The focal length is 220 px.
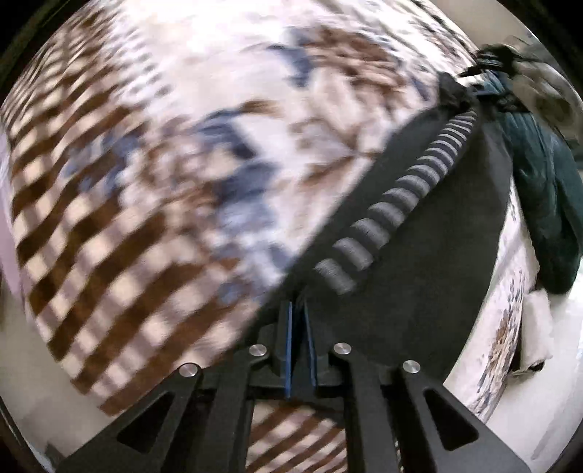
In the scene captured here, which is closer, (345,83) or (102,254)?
(102,254)

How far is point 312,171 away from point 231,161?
0.055 metres

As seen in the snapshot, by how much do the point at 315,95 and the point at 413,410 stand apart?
0.204 m

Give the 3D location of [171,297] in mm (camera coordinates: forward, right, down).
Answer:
(118, -71, 28)

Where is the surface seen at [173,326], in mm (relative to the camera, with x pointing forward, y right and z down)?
(117, -71, 46)

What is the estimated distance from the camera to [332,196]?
5.95 inches

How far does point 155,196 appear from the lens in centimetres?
11.6

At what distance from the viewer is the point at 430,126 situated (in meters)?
0.196

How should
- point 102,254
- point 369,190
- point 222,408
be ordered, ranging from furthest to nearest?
point 369,190 → point 102,254 → point 222,408

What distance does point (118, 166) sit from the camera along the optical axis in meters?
0.107

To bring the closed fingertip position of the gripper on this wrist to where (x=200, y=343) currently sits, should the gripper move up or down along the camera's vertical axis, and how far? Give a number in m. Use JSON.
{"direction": "down", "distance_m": 0.023}

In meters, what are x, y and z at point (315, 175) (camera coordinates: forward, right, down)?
(0.147, 0.017, -0.052)

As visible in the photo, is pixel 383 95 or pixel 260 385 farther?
pixel 383 95

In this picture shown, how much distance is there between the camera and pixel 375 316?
0.158m

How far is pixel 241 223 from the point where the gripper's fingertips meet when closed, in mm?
59

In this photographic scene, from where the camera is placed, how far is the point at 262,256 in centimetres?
13.6

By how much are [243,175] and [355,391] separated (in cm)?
12.8

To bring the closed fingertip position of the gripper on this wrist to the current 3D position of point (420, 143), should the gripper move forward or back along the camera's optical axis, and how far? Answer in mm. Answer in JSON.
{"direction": "forward", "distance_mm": 52}

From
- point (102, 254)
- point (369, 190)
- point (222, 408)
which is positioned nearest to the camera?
point (222, 408)

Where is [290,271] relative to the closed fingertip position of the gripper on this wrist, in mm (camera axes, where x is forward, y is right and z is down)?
(10, 1, -21)

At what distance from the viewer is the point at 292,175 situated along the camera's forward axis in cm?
14.2

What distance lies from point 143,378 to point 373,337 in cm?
17.2

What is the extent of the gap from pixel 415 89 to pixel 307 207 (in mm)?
248

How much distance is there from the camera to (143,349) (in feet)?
0.359

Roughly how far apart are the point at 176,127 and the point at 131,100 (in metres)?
0.054

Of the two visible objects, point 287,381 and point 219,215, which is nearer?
point 287,381

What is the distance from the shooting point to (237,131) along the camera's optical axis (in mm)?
131
